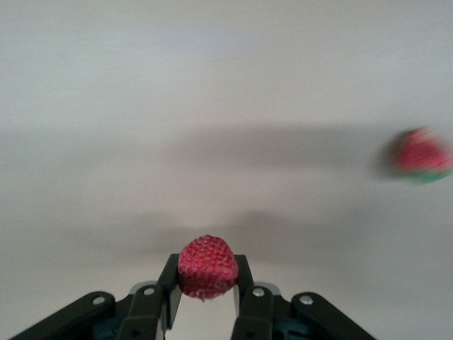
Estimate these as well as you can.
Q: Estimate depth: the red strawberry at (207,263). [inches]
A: 5.2
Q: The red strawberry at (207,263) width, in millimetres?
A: 29
